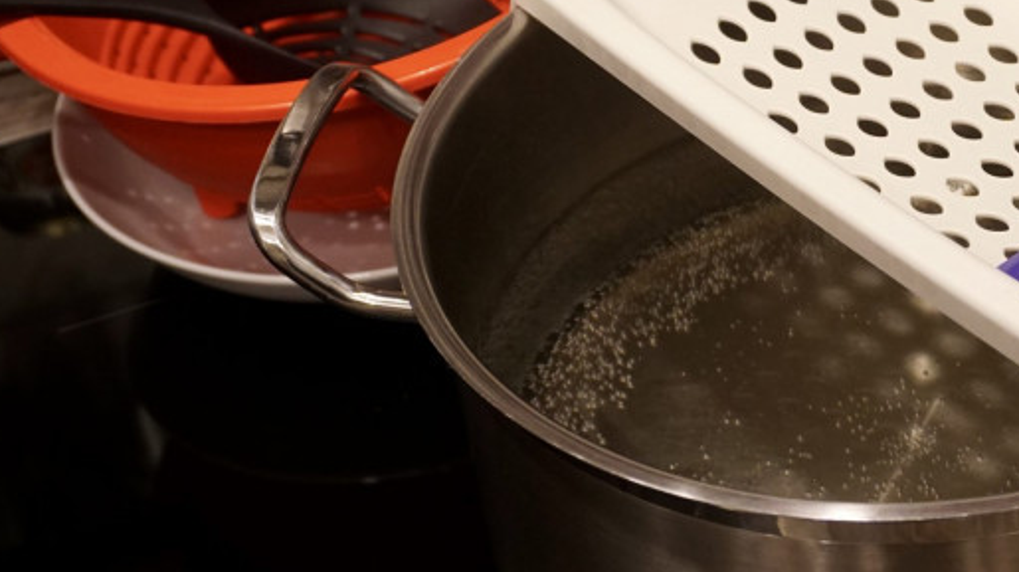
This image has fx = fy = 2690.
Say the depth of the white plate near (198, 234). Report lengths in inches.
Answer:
roughly 37.6 inches
